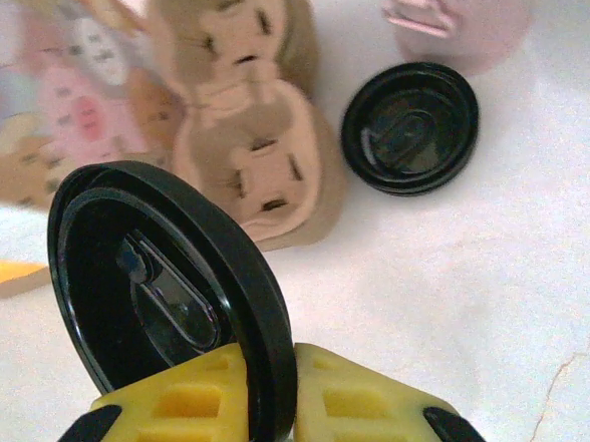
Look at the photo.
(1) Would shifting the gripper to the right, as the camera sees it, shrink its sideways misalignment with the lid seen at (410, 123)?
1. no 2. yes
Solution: 2
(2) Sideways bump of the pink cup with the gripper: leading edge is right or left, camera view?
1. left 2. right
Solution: 2
